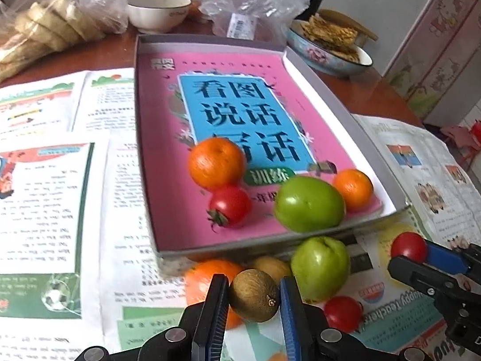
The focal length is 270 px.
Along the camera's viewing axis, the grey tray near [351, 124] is 0.287 m out.
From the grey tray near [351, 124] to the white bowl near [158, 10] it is 0.327 m.
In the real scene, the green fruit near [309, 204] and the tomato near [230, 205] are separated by 0.052 m, point to point.
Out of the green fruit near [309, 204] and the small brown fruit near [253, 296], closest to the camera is the small brown fruit.
